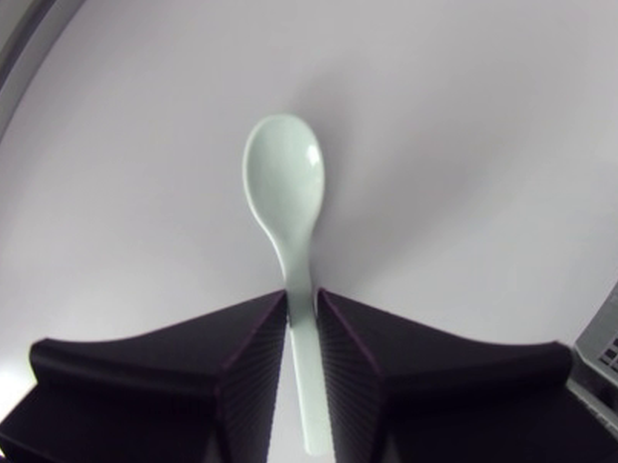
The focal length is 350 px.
**Using depth, how far is the spot at column 279, row 92 from the white spoon at column 284, row 178?**
1.1 inches.

**Would you say the spot at column 316, row 195 lies more than 2 inches from where the camera is?**
Yes.

**From the camera, how far is the spot at column 535, row 100?**
4.5 inches.

**What's the depth to the white spoon at column 284, row 178?**
4.1 inches.

**Looking at this photo, what's the depth of the spot at column 447, row 0?**
3.9 inches.

**i need the depth for the spot at column 203, row 9**
3.6 inches.

**What distance is the spot at column 493, row 20 from the camera at?**
4.1 inches.

**2.4 inches — is the spot at column 279, row 92 closer than that to the camera?**
No.

